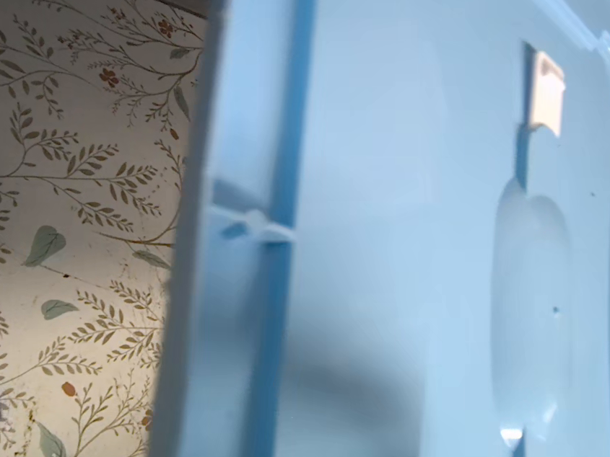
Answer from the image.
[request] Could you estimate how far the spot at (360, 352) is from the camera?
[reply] It's about 96 mm away.
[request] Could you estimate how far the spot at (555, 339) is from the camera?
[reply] It's about 151 mm away.
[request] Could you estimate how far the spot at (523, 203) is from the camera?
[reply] It's about 143 mm away.
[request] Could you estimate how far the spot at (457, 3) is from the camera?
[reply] It's about 125 mm away.
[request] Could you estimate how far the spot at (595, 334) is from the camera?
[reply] It's about 171 mm away.
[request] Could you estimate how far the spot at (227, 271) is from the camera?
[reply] It's about 76 mm away.
